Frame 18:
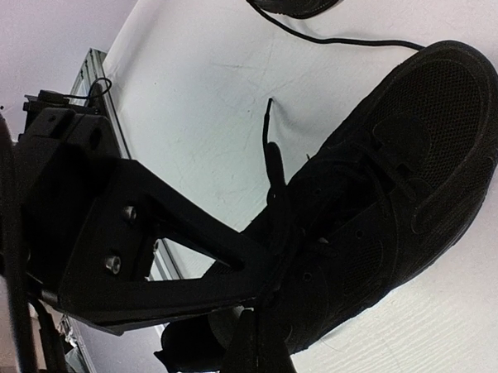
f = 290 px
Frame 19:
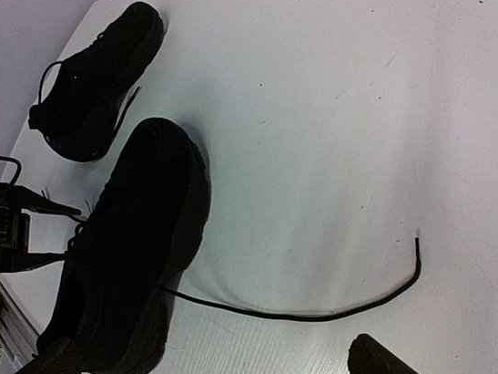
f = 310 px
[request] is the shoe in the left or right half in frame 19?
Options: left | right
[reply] left
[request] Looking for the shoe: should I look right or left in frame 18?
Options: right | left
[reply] right
